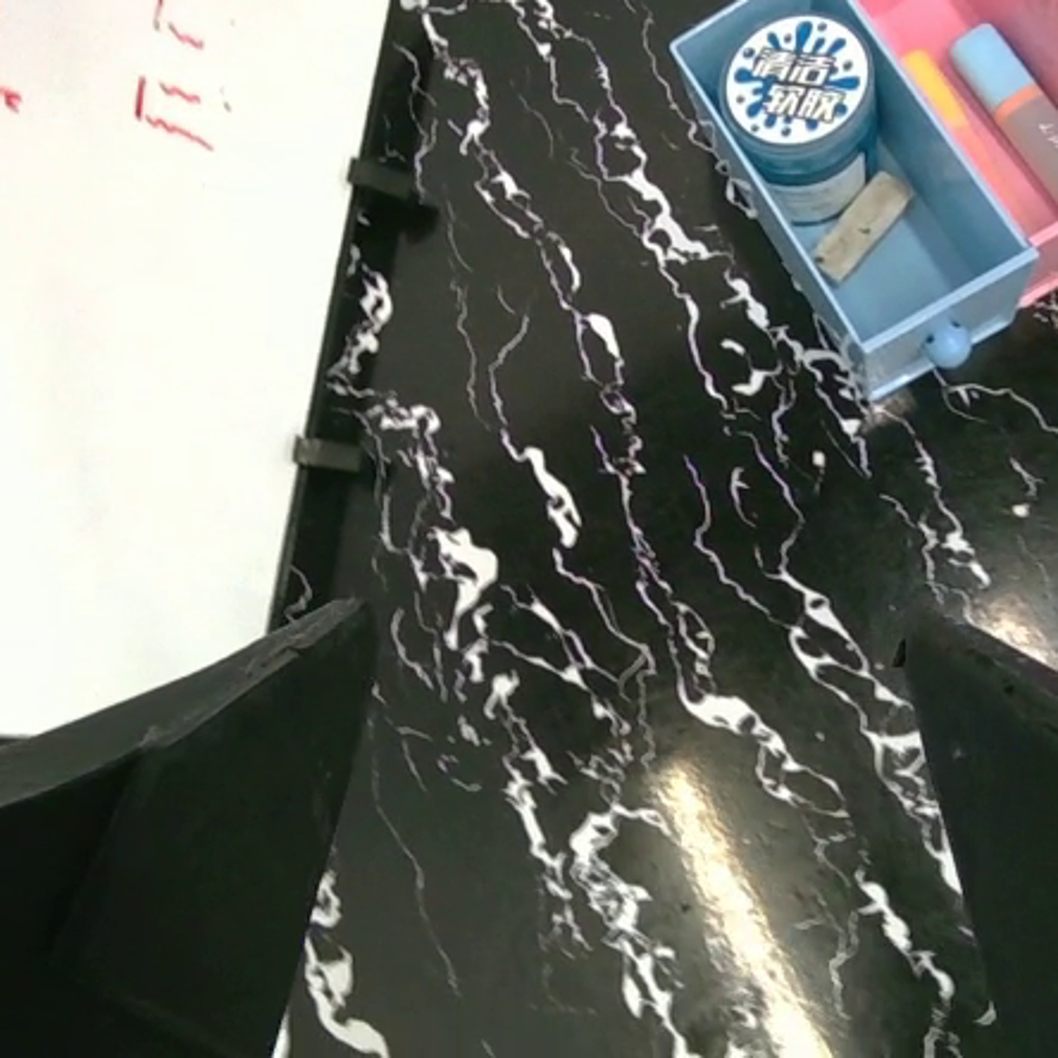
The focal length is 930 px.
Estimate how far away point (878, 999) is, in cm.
38.1
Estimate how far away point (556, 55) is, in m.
0.49
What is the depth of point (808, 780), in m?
0.40
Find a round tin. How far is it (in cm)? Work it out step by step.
Position in the image: (808, 94)
Opposite edges: (761, 24), (859, 191)
Apparent size = sqrt((859 - 761)**2 + (191 - 24)**2) = 194 px
Real size ~ 8.3 cm
Distance from the camera = focal length * real size / apparent size = 930 * 8.3 / 194 = 39.8 cm
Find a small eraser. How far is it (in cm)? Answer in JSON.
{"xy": [866, 222], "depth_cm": 42.6}
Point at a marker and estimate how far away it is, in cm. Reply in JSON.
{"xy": [1032, 127], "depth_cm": 41.4}
